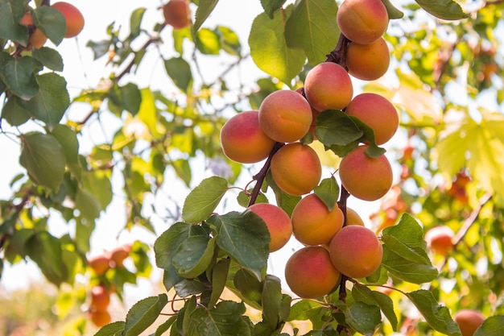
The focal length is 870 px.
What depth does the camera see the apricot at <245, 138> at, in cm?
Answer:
67.8 cm
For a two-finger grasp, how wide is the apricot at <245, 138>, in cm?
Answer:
4.1 cm
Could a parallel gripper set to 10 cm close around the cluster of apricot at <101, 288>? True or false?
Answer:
true
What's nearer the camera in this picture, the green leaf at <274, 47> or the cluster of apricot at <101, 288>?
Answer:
the green leaf
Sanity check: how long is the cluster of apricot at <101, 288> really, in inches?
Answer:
5.6 in
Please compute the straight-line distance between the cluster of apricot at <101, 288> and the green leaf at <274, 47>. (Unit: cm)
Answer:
89.0 cm
